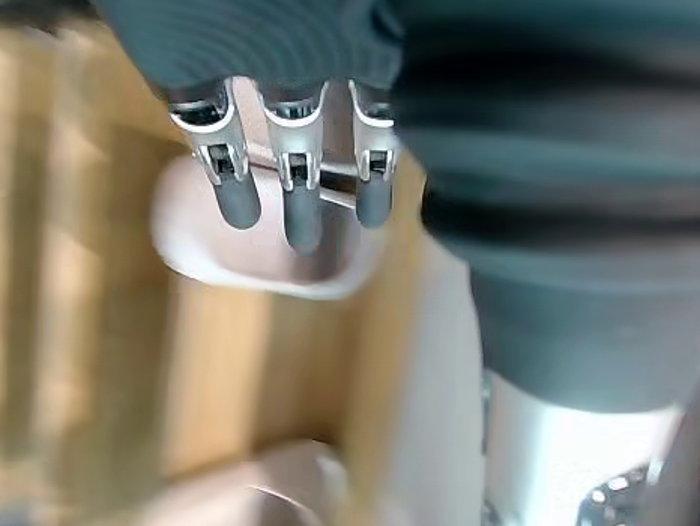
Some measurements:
closer one (point x=313, y=226, point x=534, y=481) ... point x=534, y=481
point x=155, y=2 distance to camera ... 2.8 inches
point x=220, y=123 → point x=478, y=314 length ... 3.7 inches
point x=155, y=2 ↔ point x=313, y=226 distance ... 4.5 inches
greater camera distance (point x=220, y=123, point x=552, y=377) ... point x=220, y=123
